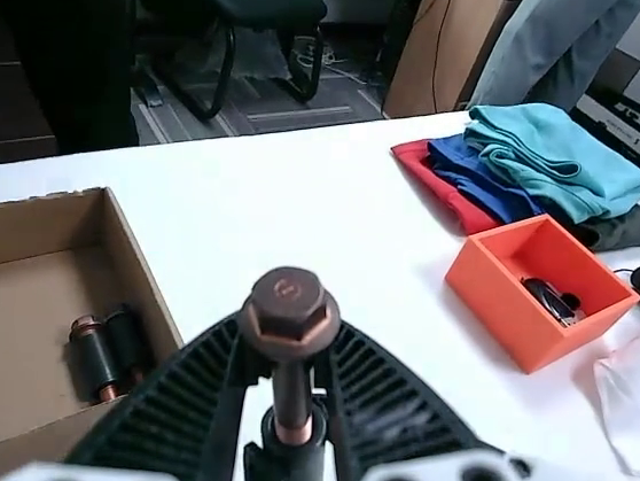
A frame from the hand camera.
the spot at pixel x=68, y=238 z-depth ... 0.37 meters
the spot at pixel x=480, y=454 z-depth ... 0.08 meters
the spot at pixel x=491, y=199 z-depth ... 0.49 meters
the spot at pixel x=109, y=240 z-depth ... 0.38 meters
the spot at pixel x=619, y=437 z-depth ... 0.37 meters
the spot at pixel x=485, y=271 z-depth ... 0.41 meters
